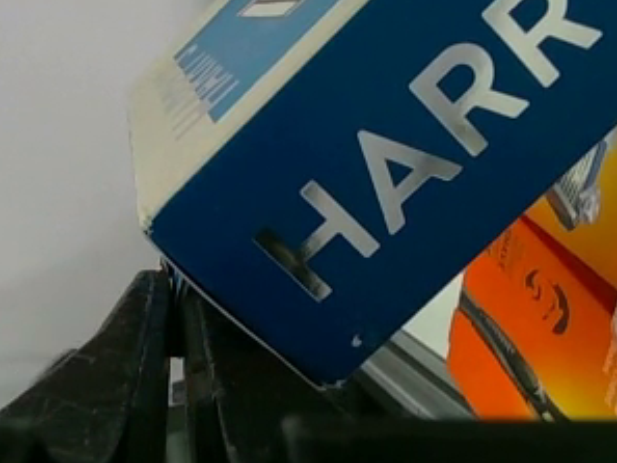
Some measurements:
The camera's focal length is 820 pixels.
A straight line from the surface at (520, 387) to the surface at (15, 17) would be 57.3 cm long.
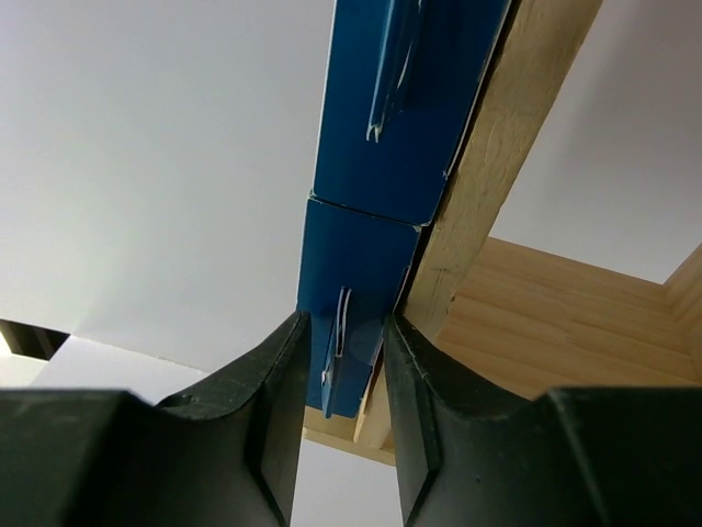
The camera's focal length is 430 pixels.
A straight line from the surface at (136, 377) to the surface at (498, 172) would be 78.0 cm long.
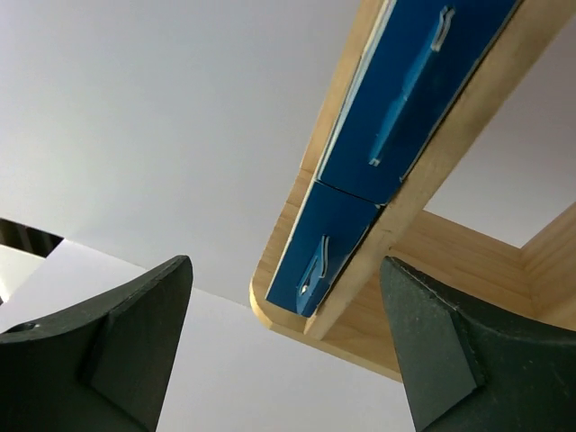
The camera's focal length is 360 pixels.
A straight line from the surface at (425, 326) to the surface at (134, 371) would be 8.1 cm long.
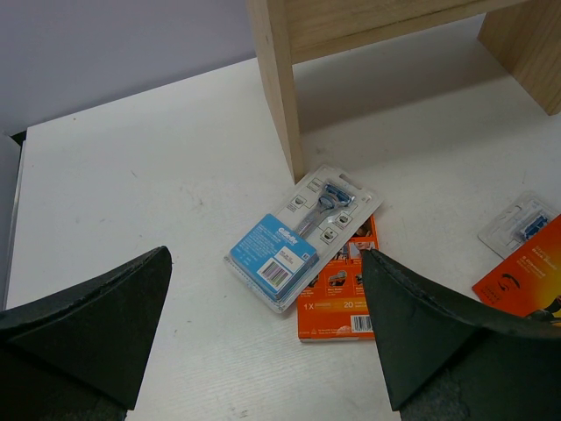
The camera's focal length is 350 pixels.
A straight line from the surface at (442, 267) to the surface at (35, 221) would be 58.2 cm long.
